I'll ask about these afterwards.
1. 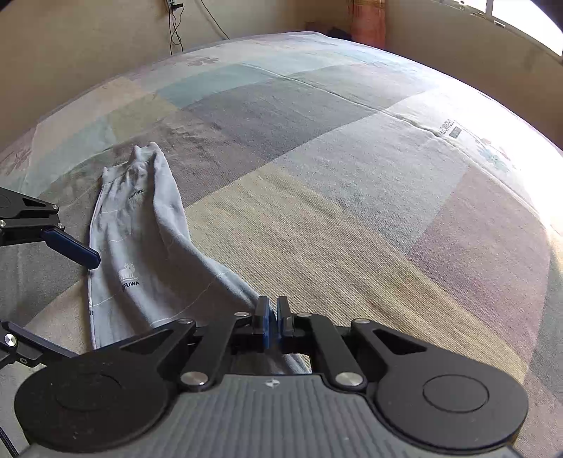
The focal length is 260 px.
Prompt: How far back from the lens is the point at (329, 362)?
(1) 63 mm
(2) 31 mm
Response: (1) 63 mm

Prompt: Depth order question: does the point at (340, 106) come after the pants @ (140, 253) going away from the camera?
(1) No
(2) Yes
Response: (2) Yes

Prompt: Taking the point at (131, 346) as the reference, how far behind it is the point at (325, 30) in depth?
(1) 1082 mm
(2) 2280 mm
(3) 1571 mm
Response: (3) 1571 mm

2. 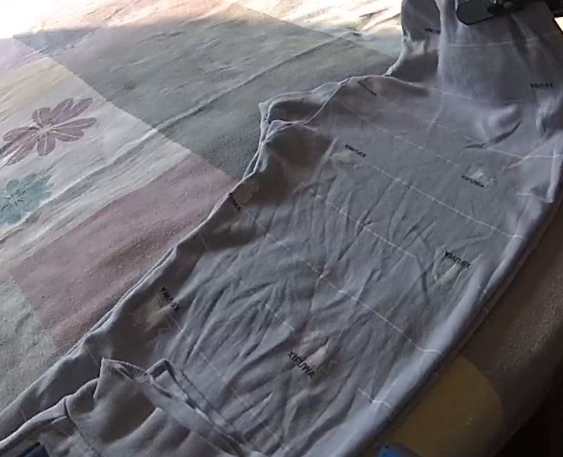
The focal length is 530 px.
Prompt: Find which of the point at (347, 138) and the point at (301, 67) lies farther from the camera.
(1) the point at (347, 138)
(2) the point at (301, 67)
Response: (2) the point at (301, 67)

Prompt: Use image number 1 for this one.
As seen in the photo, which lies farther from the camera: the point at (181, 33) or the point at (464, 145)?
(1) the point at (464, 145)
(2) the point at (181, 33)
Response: (2) the point at (181, 33)

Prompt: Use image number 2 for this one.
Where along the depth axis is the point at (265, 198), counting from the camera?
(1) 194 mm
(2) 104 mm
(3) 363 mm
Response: (3) 363 mm

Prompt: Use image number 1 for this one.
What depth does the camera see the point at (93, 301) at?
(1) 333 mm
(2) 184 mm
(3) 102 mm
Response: (2) 184 mm

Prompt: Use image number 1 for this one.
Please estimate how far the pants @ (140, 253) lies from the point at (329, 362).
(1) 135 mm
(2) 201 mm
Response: (2) 201 mm

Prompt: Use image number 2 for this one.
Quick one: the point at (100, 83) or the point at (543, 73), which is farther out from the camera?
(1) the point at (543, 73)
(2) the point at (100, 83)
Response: (2) the point at (100, 83)

